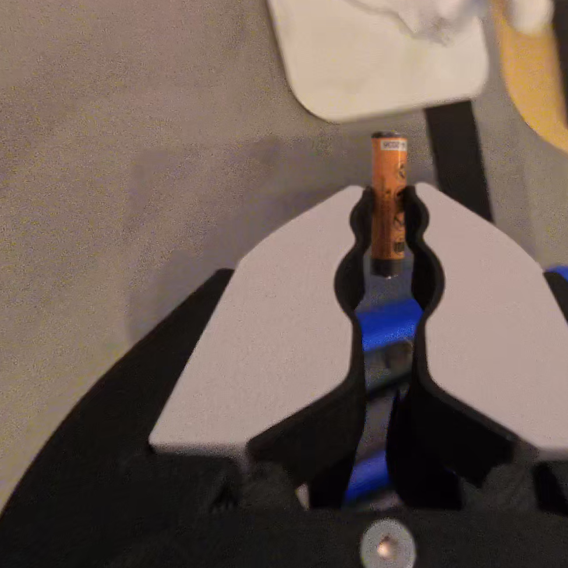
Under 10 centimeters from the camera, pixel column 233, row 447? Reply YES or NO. YES
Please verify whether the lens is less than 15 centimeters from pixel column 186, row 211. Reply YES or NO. NO
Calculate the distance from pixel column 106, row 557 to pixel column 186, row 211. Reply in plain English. The 3D distance between pixel column 106, row 557 and pixel column 186, row 211 comes to 24.6 centimeters.
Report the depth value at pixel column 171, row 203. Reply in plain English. The range from the camera to pixel column 171, row 203 is 29.1 centimeters.
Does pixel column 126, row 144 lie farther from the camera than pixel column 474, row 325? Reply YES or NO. YES
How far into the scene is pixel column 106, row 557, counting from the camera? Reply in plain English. Relative to the camera, pixel column 106, row 557 sits at a depth of 6.2 centimeters.
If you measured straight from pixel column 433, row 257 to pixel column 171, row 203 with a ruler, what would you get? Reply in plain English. Taking depth into account, pixel column 433, row 257 and pixel column 171, row 203 are 22.2 centimeters apart.
